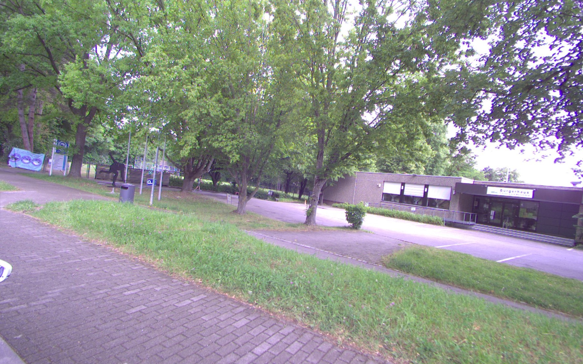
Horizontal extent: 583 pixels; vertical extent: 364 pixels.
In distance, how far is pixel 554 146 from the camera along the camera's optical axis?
8.49m

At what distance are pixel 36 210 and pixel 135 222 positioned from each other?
140 inches

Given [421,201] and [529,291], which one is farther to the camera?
[421,201]

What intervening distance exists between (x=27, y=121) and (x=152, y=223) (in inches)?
1671

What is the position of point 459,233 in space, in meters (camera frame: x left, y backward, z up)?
(-11.86, -21.30, -2.96)

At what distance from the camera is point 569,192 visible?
2070 centimetres

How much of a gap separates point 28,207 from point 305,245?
8117 millimetres

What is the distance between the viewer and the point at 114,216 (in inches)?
262

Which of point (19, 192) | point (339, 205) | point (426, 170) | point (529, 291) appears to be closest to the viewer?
point (529, 291)

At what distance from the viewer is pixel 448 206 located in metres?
33.6

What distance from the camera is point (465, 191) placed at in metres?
26.0

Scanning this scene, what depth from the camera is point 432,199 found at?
35016 millimetres

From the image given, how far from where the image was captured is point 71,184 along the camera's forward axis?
66.4ft

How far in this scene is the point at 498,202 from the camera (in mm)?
27115

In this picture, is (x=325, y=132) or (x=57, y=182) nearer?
(x=325, y=132)

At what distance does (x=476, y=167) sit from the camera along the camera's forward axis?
72972 millimetres

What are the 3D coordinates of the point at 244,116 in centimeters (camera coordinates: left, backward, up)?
(208, -1289, 306)

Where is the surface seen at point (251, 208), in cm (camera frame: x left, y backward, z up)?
(307, -2214, -131)

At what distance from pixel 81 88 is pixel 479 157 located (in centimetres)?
1669

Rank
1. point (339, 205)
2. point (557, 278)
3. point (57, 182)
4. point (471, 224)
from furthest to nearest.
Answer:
point (339, 205)
point (471, 224)
point (57, 182)
point (557, 278)

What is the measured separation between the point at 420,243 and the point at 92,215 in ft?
41.6

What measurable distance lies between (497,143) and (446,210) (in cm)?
2182

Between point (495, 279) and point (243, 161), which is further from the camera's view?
point (243, 161)
